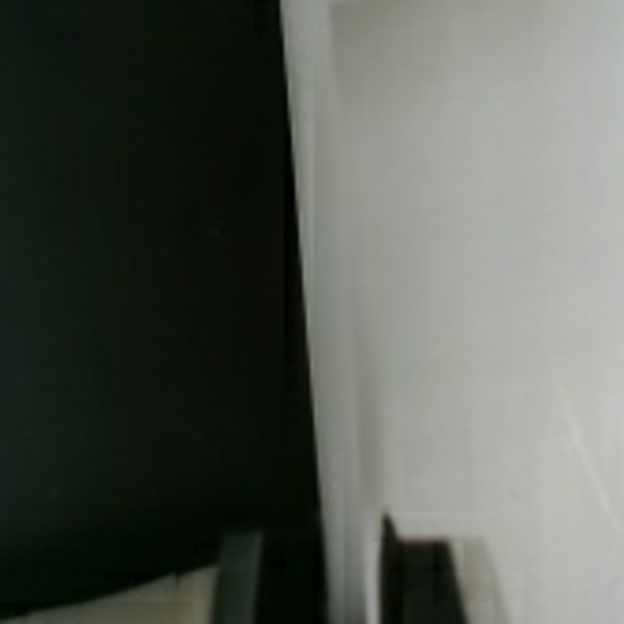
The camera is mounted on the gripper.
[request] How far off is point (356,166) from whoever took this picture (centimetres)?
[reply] 14.5
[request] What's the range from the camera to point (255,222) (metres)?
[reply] 0.187
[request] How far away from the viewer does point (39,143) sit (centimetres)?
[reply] 17.9
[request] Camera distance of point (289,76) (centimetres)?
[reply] 14.7
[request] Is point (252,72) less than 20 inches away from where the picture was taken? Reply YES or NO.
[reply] YES
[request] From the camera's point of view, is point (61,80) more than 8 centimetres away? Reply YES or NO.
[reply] YES
